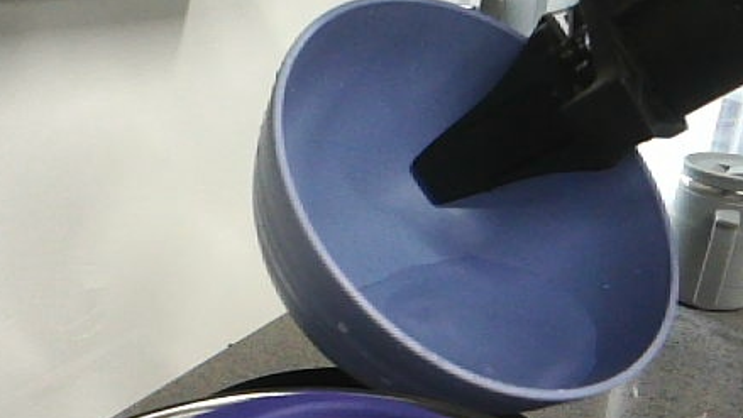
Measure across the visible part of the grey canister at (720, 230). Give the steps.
Actual span ≈ 13.8 cm
Edge pixels: (701, 306), (739, 155)
Span in pixels = √((739 − 701)² + (306 − 155)²) = 156 px
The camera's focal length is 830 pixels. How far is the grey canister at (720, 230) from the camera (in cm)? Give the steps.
Distance = focal length × actual span ÷ span in pixels = 830 × 13.8 ÷ 156 = 73.4 cm
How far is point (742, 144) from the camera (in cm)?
124.6
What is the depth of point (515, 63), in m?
0.305
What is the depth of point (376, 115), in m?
0.312
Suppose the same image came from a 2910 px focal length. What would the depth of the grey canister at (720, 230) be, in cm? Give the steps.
Distance = focal length × actual span ÷ span in pixels = 2910 × 13.8 ÷ 156 = 257.4 cm
